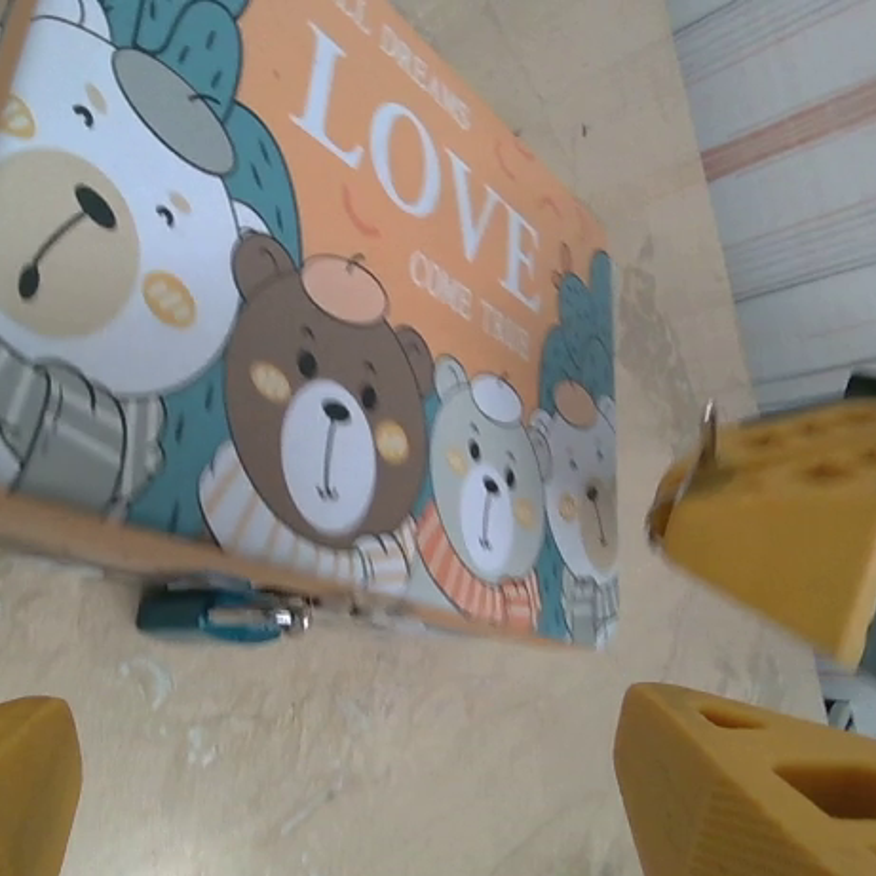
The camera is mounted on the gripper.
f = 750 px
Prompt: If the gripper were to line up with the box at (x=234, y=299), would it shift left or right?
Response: Left

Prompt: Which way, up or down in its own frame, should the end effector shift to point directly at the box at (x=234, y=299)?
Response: Up

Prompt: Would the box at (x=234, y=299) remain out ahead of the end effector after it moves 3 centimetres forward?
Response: Yes

